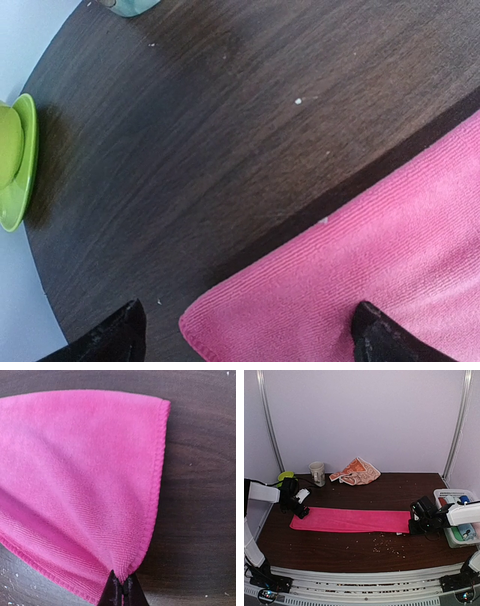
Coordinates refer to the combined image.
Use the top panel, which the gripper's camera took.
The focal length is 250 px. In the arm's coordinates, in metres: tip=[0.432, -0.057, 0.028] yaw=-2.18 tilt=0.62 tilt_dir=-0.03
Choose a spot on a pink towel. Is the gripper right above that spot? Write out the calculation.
Pink towel: at (376, 248)
Spot straight below the gripper: (257, 311)
Gap right in the image ≈ 0.048 m
Gap up in the image ≈ 0.029 m
Image right, in the arm's axes = (cos(yaw), sin(yaw)) = (cos(-2.18), sin(-2.18)) = (-0.572, -0.820)
Image up, in the arm's axes = (-sin(yaw), cos(yaw)) = (0.820, -0.572)
Move = gap right × image right + gap up × image up = 0.048 × (-0.572, -0.820) + 0.029 × (0.820, -0.572) = (-0.004, -0.056) m
New position = tip + move = (0.432, -0.057) + (-0.004, -0.056) = (0.428, -0.113) m
Length of the move = √((-0.004)² + (-0.056)²) = 0.056 m
Lined up (within 0.02 m)? 0.056 ≥ 0.02, so no
